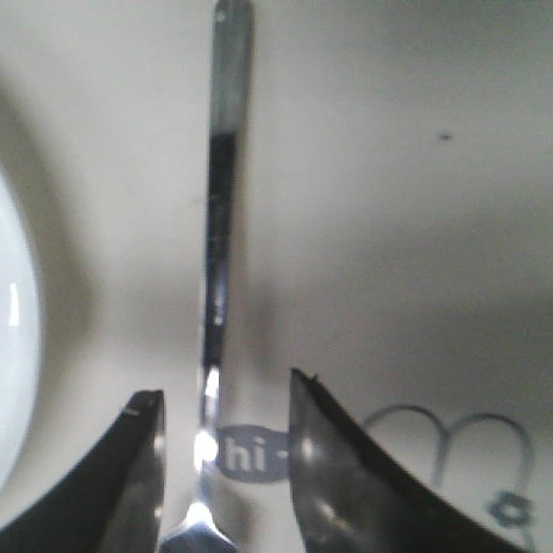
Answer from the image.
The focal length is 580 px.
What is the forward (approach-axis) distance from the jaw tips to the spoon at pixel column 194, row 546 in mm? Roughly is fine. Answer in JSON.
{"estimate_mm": 30}
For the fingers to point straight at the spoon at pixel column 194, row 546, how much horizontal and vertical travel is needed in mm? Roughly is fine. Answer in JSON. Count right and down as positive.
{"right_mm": -10, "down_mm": 60}
